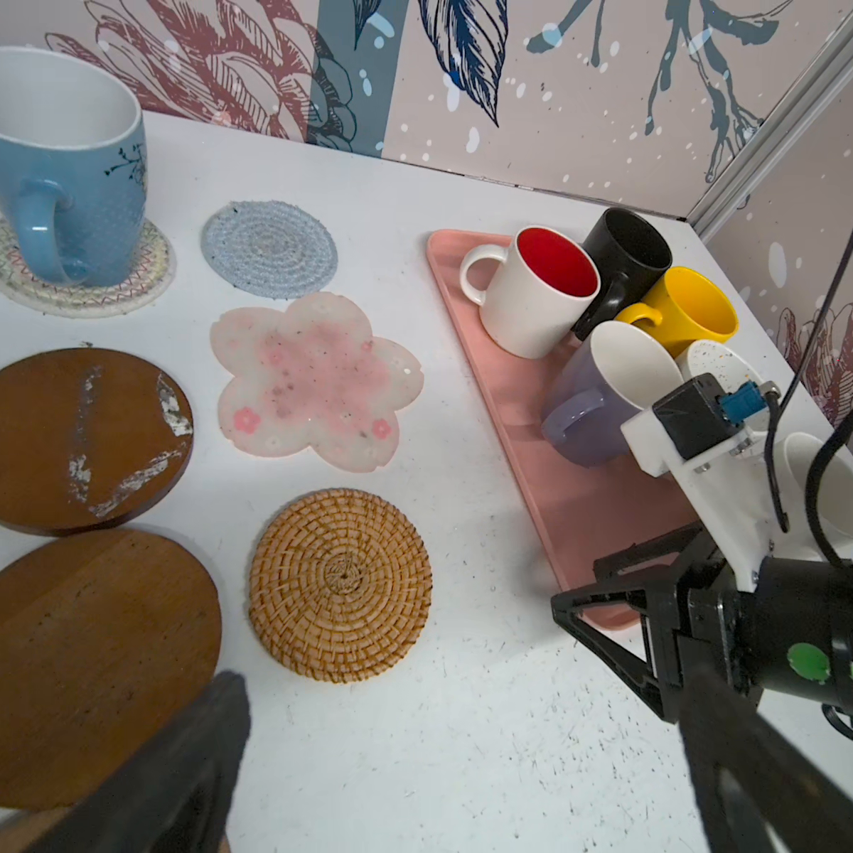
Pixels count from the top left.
Is the gripper going to be short of the beige woven round near [338, 566] even after moving 30 centimeters in the direction it points? (yes/no)
Answer: no
Is the gripper going to be short of the wicker coaster near [63, 300] even after moving 10 centimeters in the direction it points? (yes/no)
Answer: yes
Is the gripper going to be short of the pink tray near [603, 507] even after moving 40 centimeters in the direction it points? (yes/no)
Answer: no
